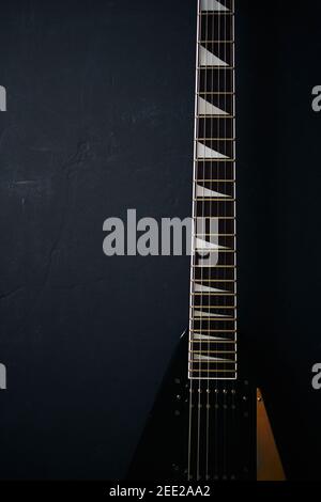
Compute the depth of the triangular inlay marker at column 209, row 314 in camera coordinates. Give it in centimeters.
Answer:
Roughly 112.1 cm.
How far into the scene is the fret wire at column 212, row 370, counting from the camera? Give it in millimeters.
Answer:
Roughly 1112 mm.
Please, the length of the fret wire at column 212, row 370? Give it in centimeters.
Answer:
Roughly 5.6 cm.
